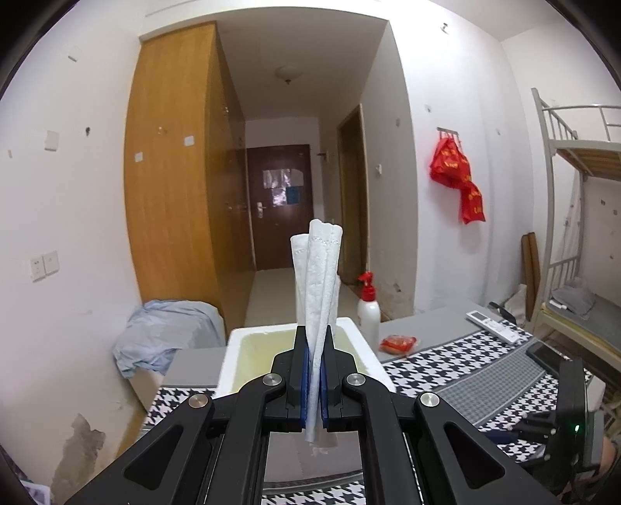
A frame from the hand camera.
> Report the depth value at the spot at 318,111. I need it in metres. A rough figure will do.
3.2
> Report the depth value at the open white foam box at 360,342. I need it in metres. A rough figure will do.
0.3
> Report the depth value at the spot at 249,101. I need it in metres. A rough figure will do.
2.6
